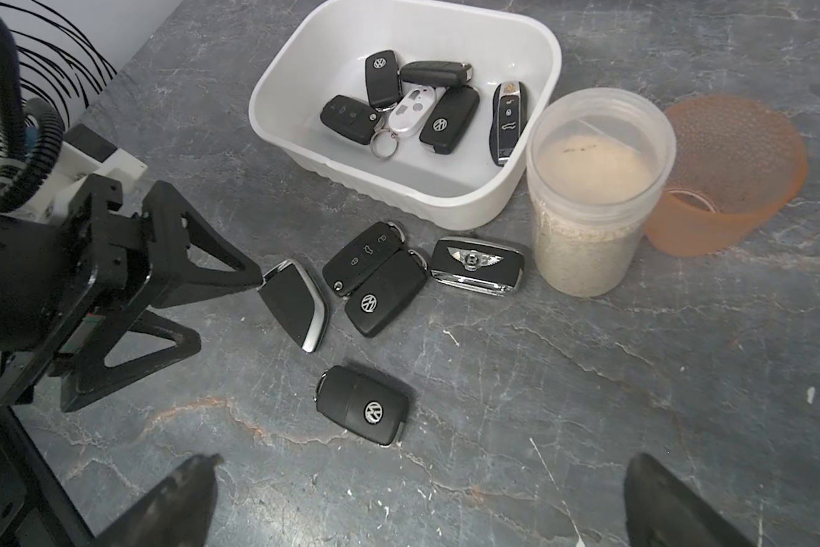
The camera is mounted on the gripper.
1. Seen from the wrist camera, if the black VW key located at (355, 262) were carried over to a box held by the gripper, which way would the black VW key located at (355, 262) move, right or left?
right
2. To grab the black VW key located at (355, 262), should the operator jog the gripper to the left or right, as seen in the camera image?
left
